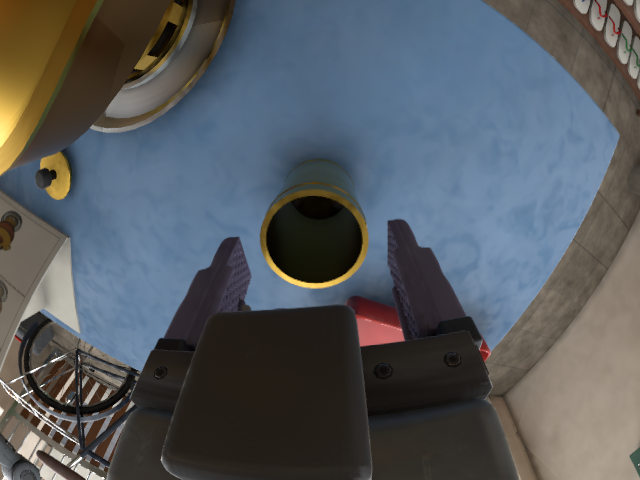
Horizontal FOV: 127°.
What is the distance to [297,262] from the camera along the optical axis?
180 mm

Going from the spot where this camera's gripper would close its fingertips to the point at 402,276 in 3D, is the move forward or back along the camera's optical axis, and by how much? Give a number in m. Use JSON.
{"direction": "back", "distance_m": 0.048}

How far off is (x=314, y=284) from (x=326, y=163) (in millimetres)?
95

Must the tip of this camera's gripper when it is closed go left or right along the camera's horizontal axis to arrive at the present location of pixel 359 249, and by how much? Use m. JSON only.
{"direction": "right", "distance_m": 0.025}

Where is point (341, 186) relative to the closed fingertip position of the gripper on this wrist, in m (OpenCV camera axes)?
(0.015, -0.036, 0.003)

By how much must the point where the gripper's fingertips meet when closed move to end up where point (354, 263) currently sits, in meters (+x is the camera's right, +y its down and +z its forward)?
(0.022, 0.008, 0.000)

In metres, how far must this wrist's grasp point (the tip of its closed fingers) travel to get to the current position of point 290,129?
0.115

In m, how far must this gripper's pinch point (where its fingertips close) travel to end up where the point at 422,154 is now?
0.136

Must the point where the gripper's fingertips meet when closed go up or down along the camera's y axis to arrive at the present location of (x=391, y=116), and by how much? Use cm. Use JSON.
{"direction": "up", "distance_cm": 10.5}

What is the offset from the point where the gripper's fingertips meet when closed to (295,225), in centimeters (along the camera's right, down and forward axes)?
(-1.6, -1.7, 6.6)

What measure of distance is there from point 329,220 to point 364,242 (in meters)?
0.098

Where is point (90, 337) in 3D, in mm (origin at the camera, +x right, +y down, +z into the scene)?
(-371, 158, 345)

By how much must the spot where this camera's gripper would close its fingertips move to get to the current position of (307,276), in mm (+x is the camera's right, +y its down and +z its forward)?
(-5, 16, 11)

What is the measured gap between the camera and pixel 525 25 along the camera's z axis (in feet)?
2.364

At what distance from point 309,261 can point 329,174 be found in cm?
5.7

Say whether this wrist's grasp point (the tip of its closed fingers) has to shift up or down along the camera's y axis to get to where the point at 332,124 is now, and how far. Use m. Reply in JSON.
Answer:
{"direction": "up", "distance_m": 0.098}

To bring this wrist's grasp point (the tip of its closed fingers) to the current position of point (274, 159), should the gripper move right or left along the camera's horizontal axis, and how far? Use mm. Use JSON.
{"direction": "left", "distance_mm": 35}

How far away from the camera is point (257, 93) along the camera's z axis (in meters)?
0.208

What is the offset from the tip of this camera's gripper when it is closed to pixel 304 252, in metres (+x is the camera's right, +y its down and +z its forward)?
(-0.008, 0.003, 0.037)

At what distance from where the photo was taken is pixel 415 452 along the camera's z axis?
0.144ft
